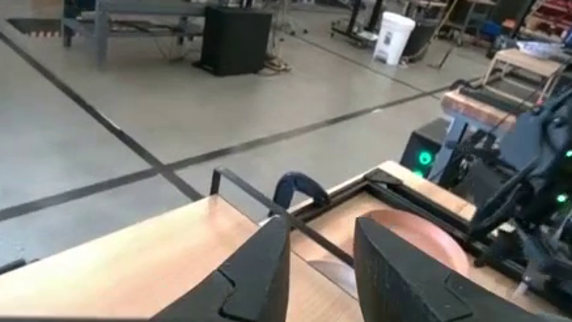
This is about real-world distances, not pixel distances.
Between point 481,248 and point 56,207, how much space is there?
176.9 centimetres

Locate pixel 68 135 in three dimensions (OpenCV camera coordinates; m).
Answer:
(-1.239, -0.146, 2.414)

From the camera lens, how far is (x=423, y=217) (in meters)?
0.777

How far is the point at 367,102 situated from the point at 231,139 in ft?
6.083

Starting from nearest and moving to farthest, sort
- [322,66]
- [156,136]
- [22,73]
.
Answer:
[156,136] < [22,73] < [322,66]

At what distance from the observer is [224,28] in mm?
3681

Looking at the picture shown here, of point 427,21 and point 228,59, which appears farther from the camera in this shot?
point 427,21

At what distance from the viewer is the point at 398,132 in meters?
3.755

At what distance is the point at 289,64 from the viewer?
4747 millimetres

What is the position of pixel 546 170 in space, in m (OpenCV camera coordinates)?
(0.254, 0.010, 0.408)

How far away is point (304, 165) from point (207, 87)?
1295 millimetres

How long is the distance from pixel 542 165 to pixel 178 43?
435.3 cm

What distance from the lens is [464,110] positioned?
173.3 cm

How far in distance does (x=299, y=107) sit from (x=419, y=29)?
281.6 centimetres

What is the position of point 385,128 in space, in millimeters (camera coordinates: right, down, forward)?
(877, -283, 3736)

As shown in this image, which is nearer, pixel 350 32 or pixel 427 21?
pixel 427 21

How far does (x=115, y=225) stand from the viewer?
1.855 m

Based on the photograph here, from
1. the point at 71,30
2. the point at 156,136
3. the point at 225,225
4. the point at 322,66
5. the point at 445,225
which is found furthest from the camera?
the point at 322,66

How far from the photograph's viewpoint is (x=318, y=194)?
738 millimetres

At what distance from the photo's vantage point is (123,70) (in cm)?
346.9

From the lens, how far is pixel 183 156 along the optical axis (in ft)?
8.265

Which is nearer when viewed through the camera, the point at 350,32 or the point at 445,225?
the point at 445,225

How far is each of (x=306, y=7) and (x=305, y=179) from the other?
5.583m
